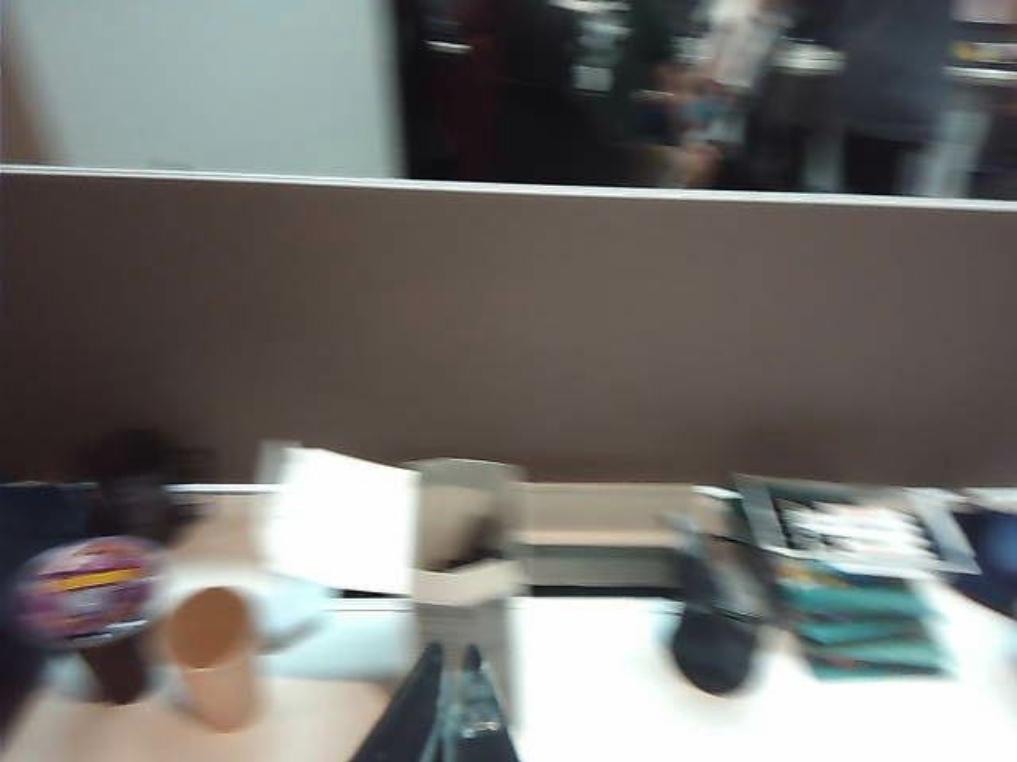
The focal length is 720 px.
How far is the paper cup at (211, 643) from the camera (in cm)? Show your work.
Physical span: about 10.6 cm
Opposite edges: (197, 594), (237, 727)
Span in the image = sqrt((237 - 197)^2 + (727 - 594)^2) = 139 px
Depth = focal length * physical span / span in the image = 720 * 10.6 / 139 = 54.9 cm
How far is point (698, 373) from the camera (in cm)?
69.3
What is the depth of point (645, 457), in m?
0.749
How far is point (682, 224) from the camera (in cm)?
60.8
